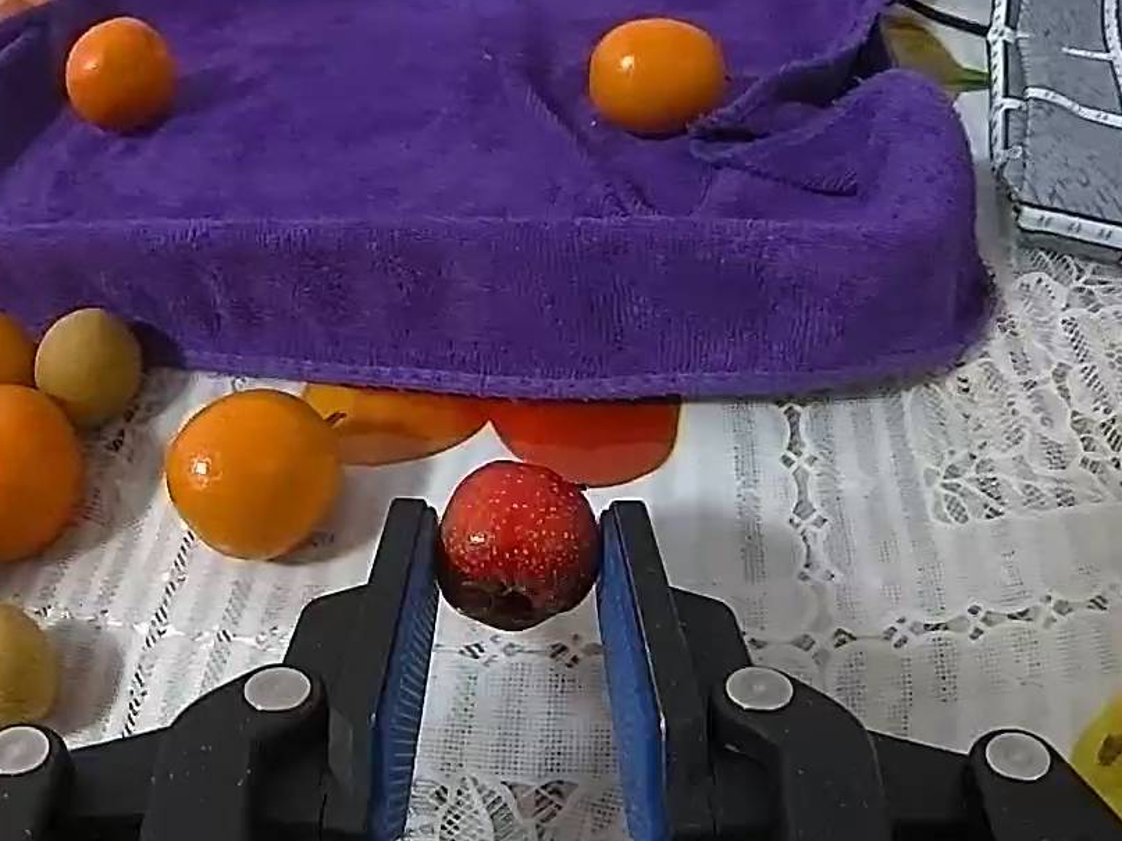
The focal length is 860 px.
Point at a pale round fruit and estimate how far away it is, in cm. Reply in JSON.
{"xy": [2, 676], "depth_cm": 12.5}
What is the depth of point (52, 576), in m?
0.16
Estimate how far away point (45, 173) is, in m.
0.28
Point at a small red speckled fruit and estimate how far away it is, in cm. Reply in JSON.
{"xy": [519, 538], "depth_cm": 10.6}
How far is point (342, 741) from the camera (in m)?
0.07
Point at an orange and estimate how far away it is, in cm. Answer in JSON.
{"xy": [2, 463], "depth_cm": 15.2}
